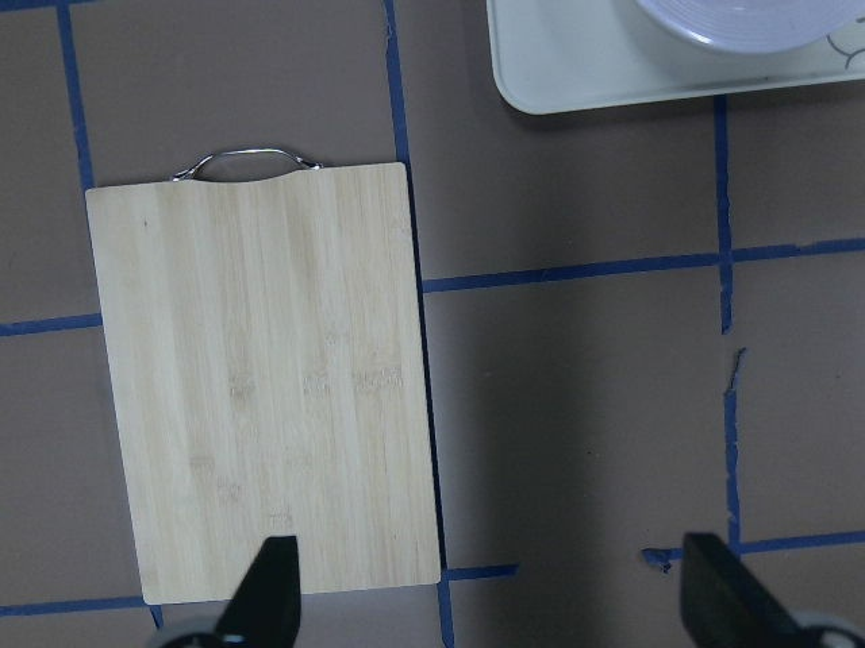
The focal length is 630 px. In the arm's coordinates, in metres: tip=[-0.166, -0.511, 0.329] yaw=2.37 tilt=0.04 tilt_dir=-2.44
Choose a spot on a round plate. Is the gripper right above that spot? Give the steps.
Round plate: at (731, 26)
Spot straight below the gripper: (454, 366)
Error right in the picture ~ 0.201 m
Error up in the picture ~ 0.245 m
Picture right, in the arm's axes = (cos(yaw), sin(yaw)) = (cos(2.37), sin(2.37)) = (-0.717, 0.697)
Picture up, in the arm's axes = (-sin(yaw), cos(yaw)) = (-0.697, -0.717)
Move = error right * picture right + error up * picture up = 0.201 * (-0.717, 0.697) + 0.245 * (-0.697, -0.717) = (-0.315, -0.036) m
New position = tip + move = (-0.166, -0.511) + (-0.315, -0.036) = (-0.481, -0.547) m
Distance to move = sqrt((-0.315)**2 + (-0.036)**2) = 0.317 m
Lined up (within 0.02 m)? 0.317 >= 0.02, so no
